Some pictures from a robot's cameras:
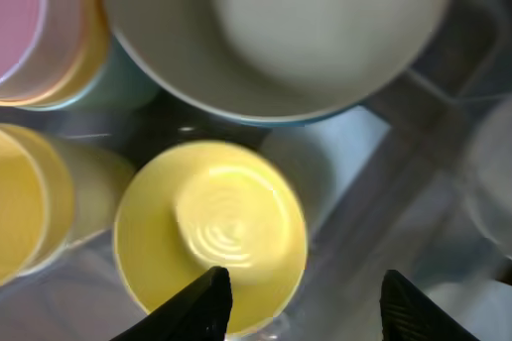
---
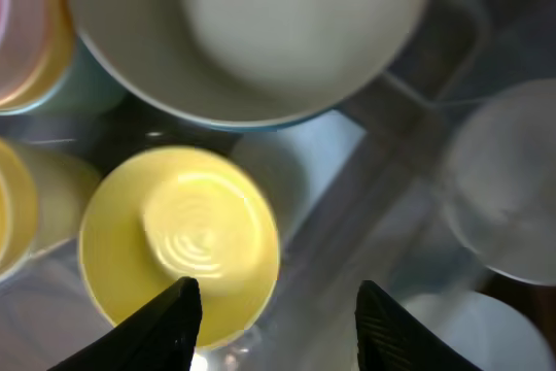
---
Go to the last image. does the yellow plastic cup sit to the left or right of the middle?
Left.
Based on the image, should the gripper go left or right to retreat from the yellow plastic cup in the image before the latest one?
Right.
